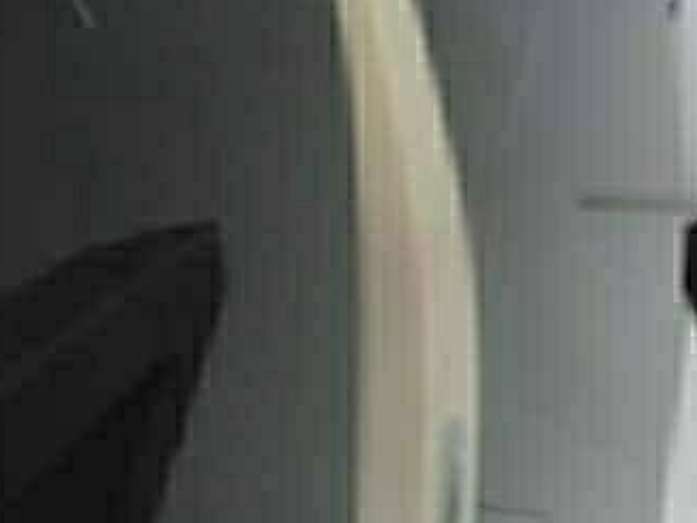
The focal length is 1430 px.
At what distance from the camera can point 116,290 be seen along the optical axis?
0.321 feet

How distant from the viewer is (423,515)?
0.185 meters

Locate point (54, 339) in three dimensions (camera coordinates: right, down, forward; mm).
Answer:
(-17, 5, 86)

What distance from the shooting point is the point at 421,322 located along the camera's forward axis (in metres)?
0.181

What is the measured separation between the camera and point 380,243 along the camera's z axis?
7.20 inches

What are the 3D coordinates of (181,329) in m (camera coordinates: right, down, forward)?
(-0.013, 0.005, 0.113)

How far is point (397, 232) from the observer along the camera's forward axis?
0.593 ft

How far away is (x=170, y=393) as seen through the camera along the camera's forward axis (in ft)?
0.384

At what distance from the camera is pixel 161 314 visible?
4.19 inches

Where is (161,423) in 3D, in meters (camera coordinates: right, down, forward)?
(-0.015, 0.013, 0.116)

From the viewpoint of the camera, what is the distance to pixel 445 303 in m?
0.187

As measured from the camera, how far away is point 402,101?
0.183 meters
